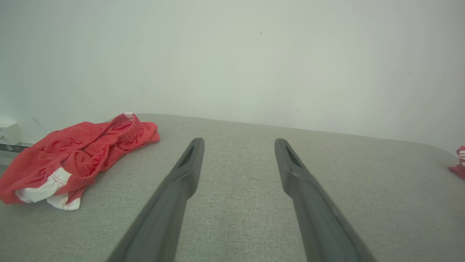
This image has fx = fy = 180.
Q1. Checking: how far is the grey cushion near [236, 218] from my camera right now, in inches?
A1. 8.8

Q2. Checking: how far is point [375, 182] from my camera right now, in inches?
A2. 12.2

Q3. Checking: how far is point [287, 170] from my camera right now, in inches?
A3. 3.3

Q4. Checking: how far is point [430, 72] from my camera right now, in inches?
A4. 24.0

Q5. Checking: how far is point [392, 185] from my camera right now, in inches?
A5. 12.1

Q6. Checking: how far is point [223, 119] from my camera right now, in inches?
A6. 26.9

